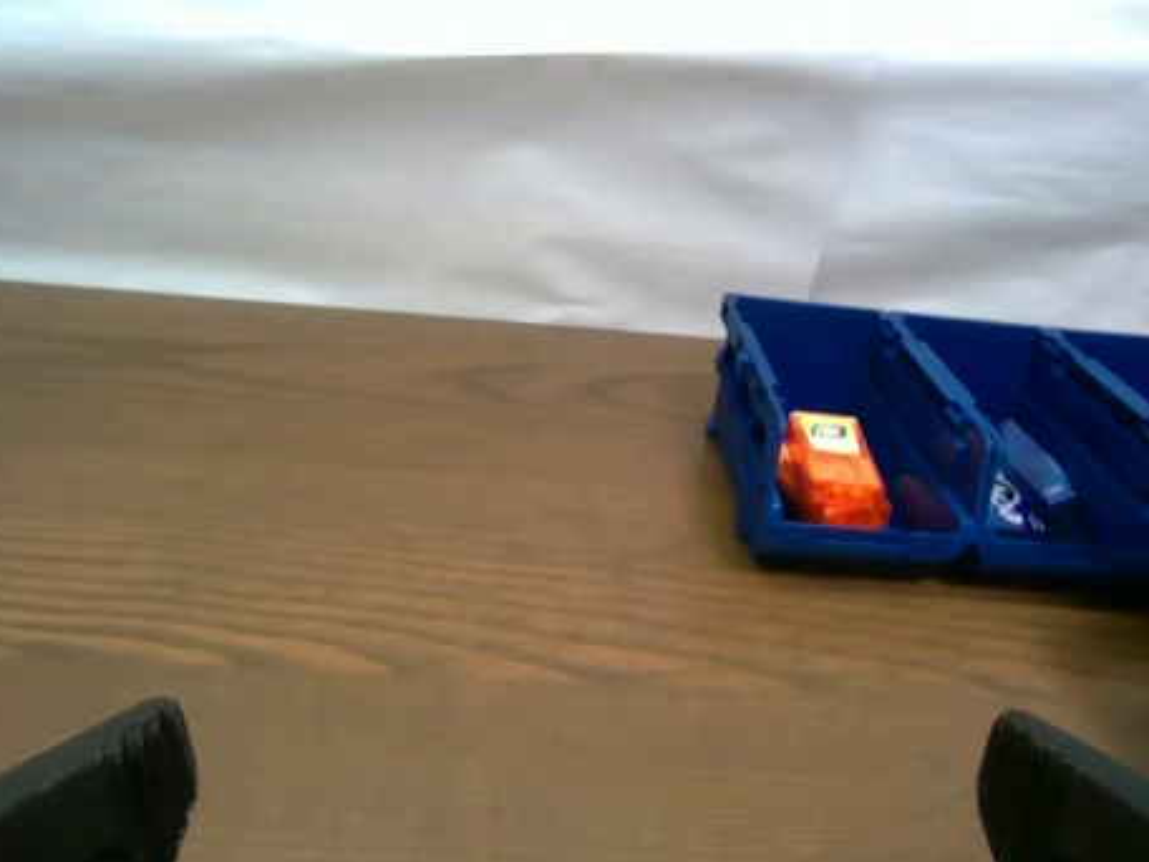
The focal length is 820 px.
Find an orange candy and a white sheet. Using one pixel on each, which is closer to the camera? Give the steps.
Orange candy: at (830, 480), depth ≈ 38.7 cm
White sheet: at (495, 160), depth ≈ 55.8 cm
Comparison: 38.7 < 55.8
Closer: orange candy
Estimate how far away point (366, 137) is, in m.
0.55
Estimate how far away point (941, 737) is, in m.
0.32
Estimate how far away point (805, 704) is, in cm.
32.8
